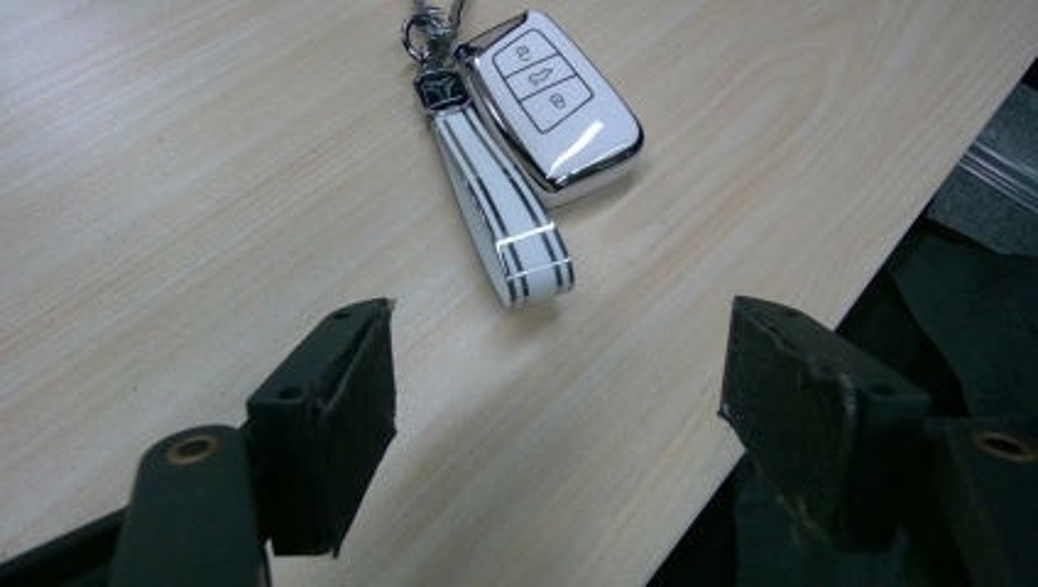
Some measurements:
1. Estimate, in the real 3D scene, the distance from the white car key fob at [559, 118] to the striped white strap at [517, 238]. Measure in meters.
Just about 0.046 m.
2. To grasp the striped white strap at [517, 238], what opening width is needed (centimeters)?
It measures about 1.9 cm.
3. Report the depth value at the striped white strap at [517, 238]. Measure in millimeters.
Close to 132 mm.
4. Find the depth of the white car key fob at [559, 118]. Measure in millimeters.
Its depth is about 156 mm.
